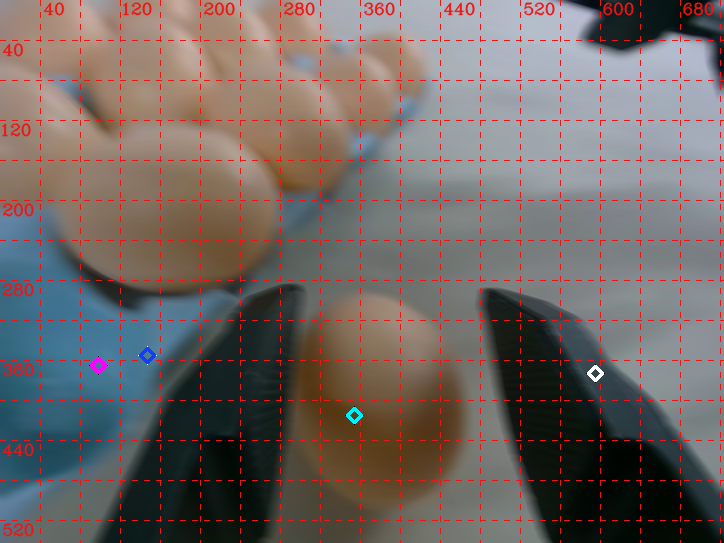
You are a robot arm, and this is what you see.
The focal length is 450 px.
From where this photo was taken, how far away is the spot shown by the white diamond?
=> Around 6.5 cm.
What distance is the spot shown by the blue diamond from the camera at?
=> Around 9.8 cm.
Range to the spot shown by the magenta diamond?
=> Around 9.8 cm.
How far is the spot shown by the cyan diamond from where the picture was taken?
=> Around 8.7 cm.
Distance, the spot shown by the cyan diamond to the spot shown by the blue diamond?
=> Around 4.8 cm.
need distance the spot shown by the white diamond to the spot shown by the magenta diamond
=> Around 9.9 cm.
